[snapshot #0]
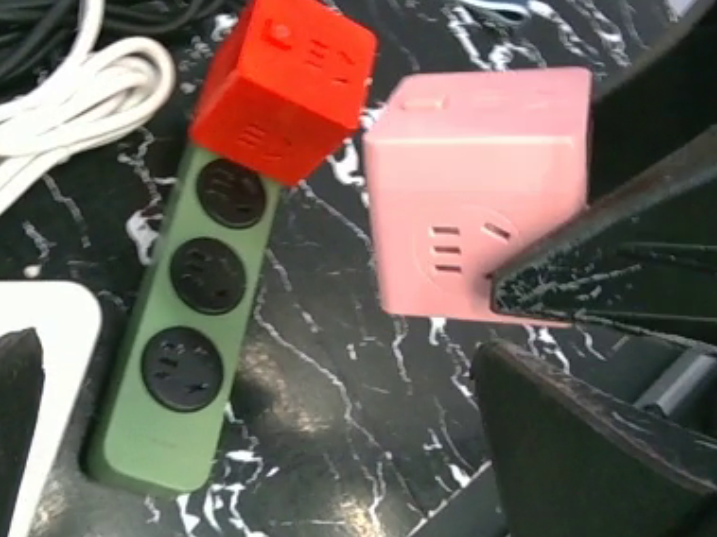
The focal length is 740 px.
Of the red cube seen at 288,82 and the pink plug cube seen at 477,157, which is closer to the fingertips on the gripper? the pink plug cube
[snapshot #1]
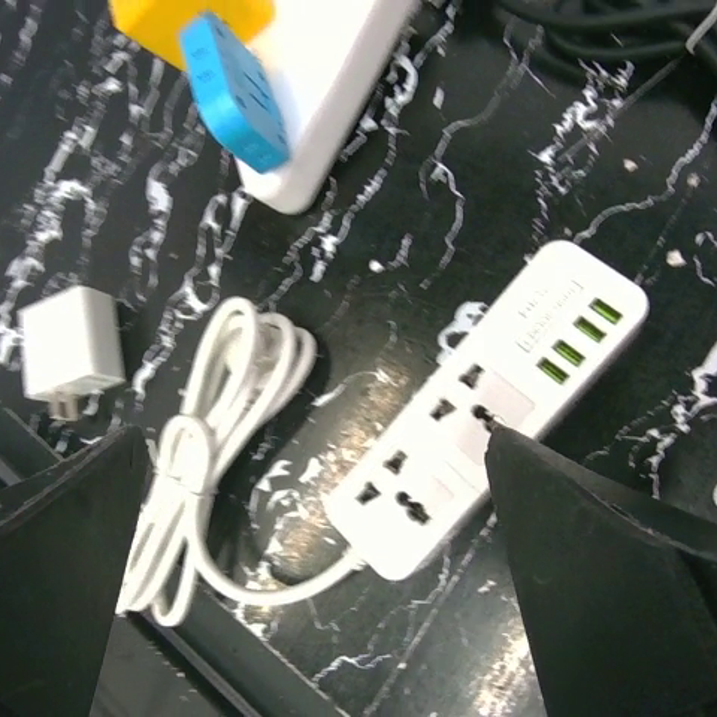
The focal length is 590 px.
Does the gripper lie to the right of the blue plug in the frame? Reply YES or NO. YES
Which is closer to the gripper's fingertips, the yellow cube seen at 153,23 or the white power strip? the white power strip
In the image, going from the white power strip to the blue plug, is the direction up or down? up
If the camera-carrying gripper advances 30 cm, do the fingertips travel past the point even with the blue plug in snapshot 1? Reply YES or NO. YES
